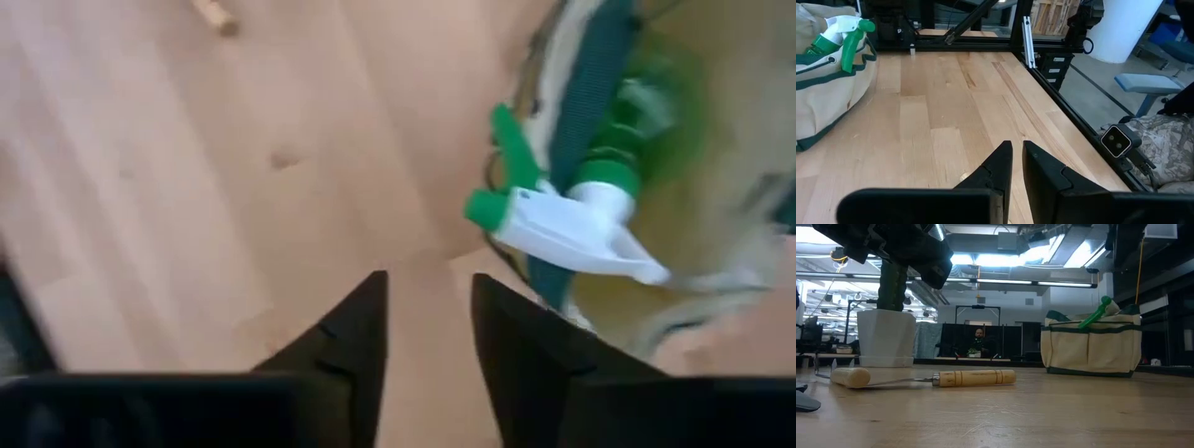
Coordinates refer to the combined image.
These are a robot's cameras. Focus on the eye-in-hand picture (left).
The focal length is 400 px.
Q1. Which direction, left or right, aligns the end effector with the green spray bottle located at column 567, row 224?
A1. Right, that's it.

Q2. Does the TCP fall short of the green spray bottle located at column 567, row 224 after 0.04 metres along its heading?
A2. Yes.

